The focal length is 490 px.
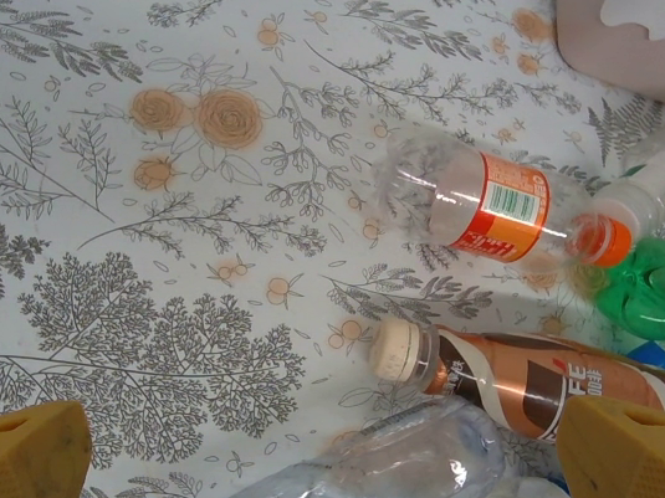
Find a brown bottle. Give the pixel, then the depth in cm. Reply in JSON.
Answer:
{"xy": [554, 384], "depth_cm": 24.8}

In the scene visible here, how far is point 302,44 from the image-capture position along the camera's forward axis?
31.7 cm

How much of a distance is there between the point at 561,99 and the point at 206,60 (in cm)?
26.5

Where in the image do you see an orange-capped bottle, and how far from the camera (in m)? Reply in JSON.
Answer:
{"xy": [467, 198], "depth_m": 0.262}

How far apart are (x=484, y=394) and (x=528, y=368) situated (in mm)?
26

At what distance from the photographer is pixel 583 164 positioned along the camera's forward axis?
0.368 meters

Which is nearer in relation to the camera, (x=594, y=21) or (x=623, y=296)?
(x=623, y=296)

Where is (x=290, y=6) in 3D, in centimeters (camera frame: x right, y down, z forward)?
(-2.8, -16.2, 32.1)

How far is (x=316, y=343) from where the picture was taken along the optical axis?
10.66 inches

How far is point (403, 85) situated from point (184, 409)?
0.806ft

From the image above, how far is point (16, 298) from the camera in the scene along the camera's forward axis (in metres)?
0.230

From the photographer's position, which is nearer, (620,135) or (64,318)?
(64,318)

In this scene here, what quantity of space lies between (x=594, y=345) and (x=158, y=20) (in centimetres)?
34.7

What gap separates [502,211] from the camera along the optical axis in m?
0.261

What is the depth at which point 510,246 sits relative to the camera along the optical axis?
0.273 m

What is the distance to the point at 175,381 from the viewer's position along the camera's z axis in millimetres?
243

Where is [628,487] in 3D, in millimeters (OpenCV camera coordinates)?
(45, 36, 76)

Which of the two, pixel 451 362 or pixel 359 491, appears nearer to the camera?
pixel 359 491

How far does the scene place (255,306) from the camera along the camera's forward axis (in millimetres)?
265
